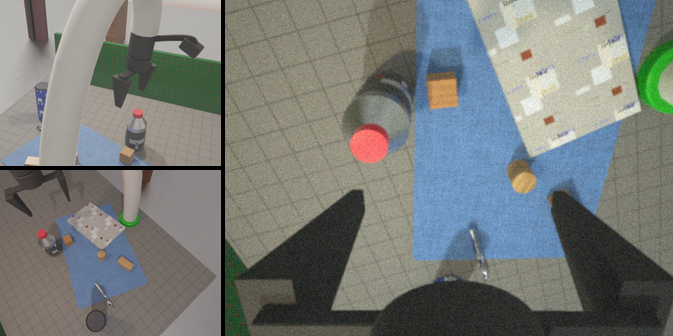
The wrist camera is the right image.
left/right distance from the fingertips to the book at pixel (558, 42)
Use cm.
Roughly 11.2 centimeters right.
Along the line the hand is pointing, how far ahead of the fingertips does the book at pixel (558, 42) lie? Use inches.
8.4 inches along the approach axis.
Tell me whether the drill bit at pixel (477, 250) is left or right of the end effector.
Right, no doubt.
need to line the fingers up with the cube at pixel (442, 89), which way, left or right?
Easy: left.
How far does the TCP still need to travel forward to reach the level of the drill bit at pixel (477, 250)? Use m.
0.223 meters along the approach axis.
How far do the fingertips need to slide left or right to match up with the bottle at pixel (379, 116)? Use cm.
Looks like 6.8 centimeters left.
